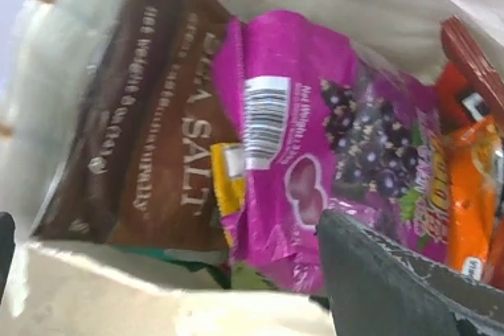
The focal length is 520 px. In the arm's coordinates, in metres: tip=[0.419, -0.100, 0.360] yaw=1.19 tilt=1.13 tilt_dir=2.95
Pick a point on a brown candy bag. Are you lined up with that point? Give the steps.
Brown candy bag: at (135, 188)
Spot straight below the gripper: (251, 239)
Gap right in the picture ≈ -0.072 m
Gap up in the picture ≈ 0.030 m
Picture right, in the arm's axes = (cos(yaw), sin(yaw)) = (cos(1.19), sin(1.19)) = (0.372, 0.928)
Picture up, in the arm's axes = (-sin(yaw), cos(yaw)) = (-0.928, 0.372)
Move = gap right · picture right + gap up · picture up = -0.072 · (0.372, 0.928) + 0.030 · (-0.928, 0.372) = (-0.055, -0.056) m
New position = tip + move = (0.419, -0.100) + (-0.055, -0.056) = (0.364, -0.156) m
Distance to move = √((-0.055)² + (-0.056)²) = 0.078 m
Lined up (within 0.02 m)? 0.078 ≥ 0.02, so no
